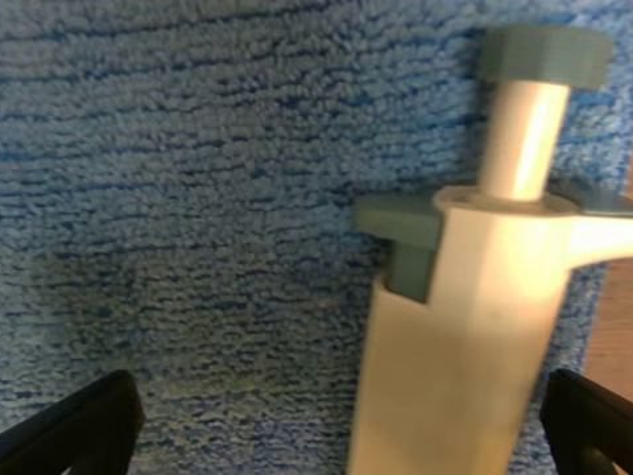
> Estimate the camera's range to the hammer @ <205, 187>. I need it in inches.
Not in the image
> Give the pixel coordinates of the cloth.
<181, 198>
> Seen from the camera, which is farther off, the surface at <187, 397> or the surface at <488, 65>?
surface at <187, 397>
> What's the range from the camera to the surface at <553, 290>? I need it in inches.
2.9
